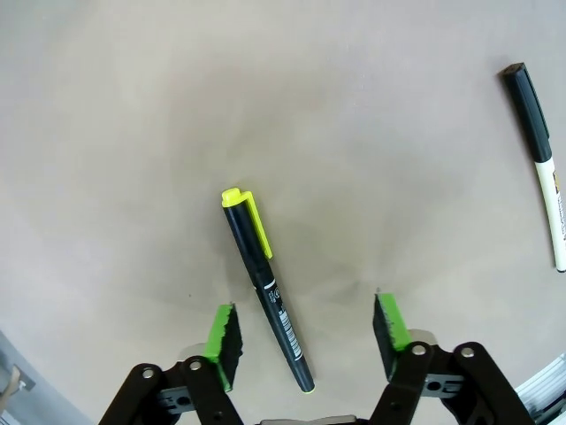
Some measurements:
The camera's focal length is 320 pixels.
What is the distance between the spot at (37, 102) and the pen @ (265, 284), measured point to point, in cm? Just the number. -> 15.4
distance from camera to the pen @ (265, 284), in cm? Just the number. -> 14.7
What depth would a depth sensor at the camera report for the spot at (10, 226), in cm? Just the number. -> 15.3
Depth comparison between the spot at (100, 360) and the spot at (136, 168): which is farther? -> spot at (100, 360)
